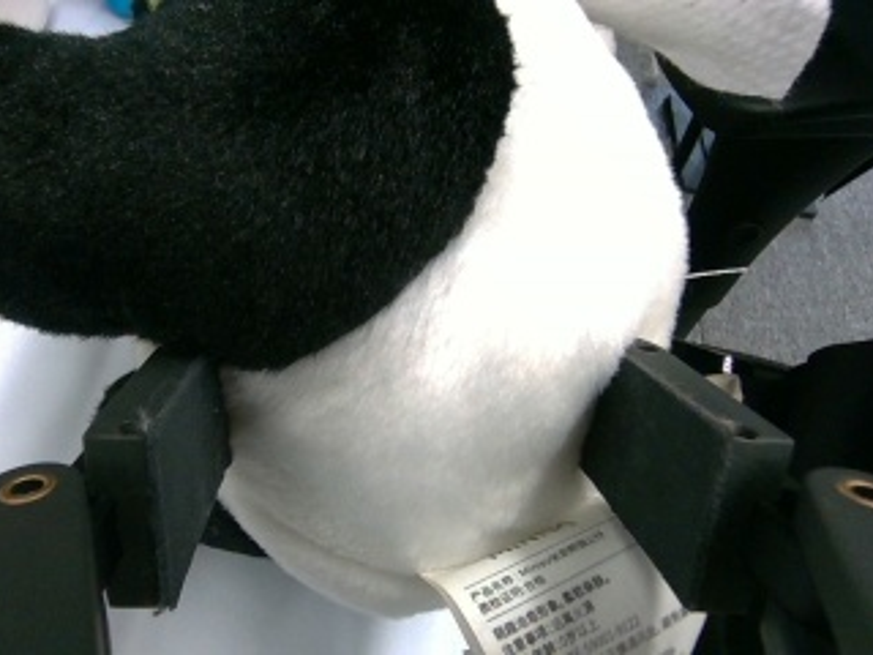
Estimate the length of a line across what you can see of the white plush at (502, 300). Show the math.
True size ≈ 10.7 cm
Edge pixels: (297, 577), (642, 113)
Size in pixels = √((642 − 297)² + (577 − 113)²) = 578 px
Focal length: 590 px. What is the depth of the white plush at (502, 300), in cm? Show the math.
Depth = focal length × true size / size in pixels = 590 × 10.7 / 578 = 10.9 cm
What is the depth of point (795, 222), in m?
1.187
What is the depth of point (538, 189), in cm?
9.9
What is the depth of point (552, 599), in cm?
8.8
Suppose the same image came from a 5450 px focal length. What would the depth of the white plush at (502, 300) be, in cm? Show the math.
Depth = focal length × true size / size in pixels = 5450 × 10.7 / 578 = 100.9 cm
